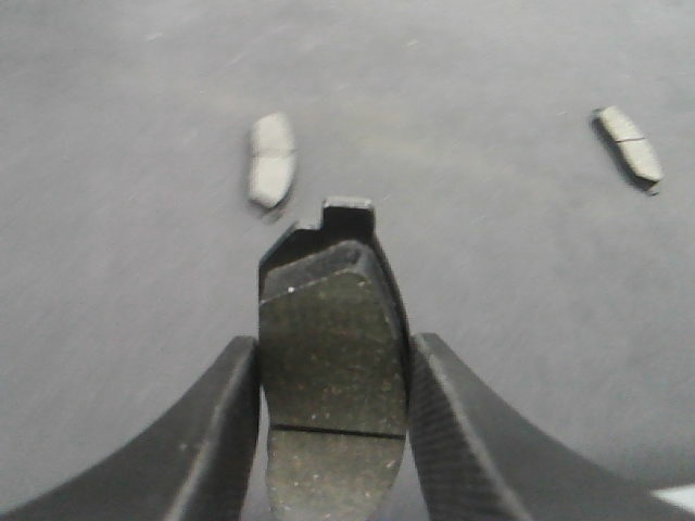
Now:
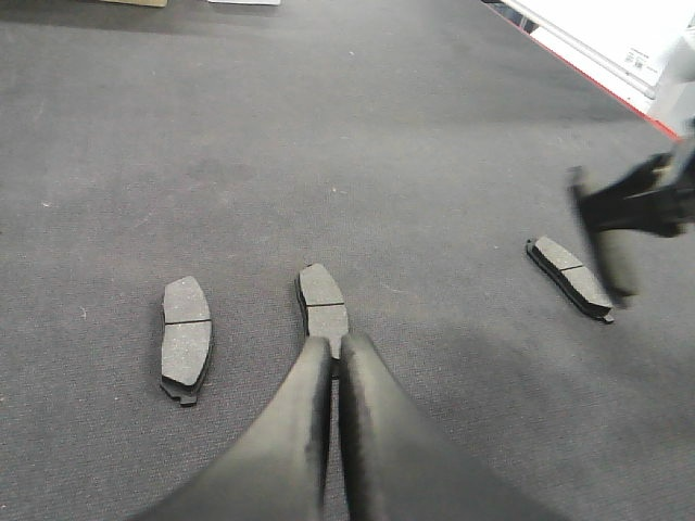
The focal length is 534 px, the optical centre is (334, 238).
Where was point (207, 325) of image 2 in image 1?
[291, 157]
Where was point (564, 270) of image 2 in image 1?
[623, 141]
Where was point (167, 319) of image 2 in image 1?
[258, 149]
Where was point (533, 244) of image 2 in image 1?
[600, 113]
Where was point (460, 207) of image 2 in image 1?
[535, 70]
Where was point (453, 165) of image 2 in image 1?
[537, 25]
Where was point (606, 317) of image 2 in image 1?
[652, 189]
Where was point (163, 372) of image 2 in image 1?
[255, 190]
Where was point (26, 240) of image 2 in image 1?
[140, 67]
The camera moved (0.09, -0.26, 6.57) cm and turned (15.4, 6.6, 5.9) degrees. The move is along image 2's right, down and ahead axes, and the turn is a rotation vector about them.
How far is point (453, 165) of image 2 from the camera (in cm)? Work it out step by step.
In image 1: (537, 25)
Lens distortion: small
With the camera's turn undone = (537, 25) rotated by (-15.4, -6.6, -5.9) degrees = (444, 168)
Parallax in x = 444 − 453 = -9 px, too small to triangulate
Depth by eye ≈ 67.8 cm
